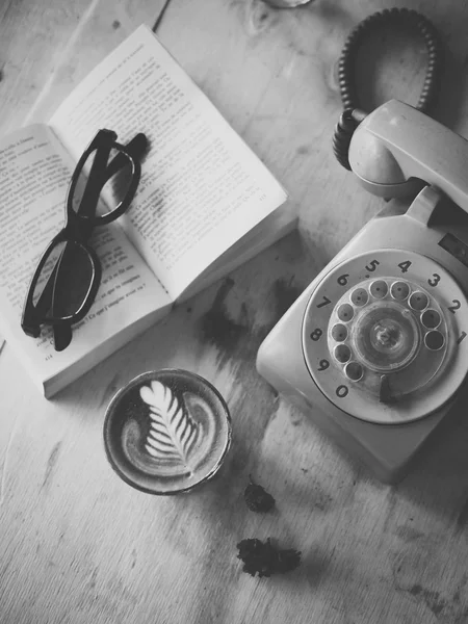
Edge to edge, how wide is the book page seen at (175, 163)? About 0.096 meters
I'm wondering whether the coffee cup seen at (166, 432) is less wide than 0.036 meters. No
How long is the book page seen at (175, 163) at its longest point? About 0.156 meters
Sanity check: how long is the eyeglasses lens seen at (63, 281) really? About 0.053 meters
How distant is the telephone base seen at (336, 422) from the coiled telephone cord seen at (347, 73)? About 0.248 meters
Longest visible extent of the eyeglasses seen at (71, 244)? About 0.153 meters
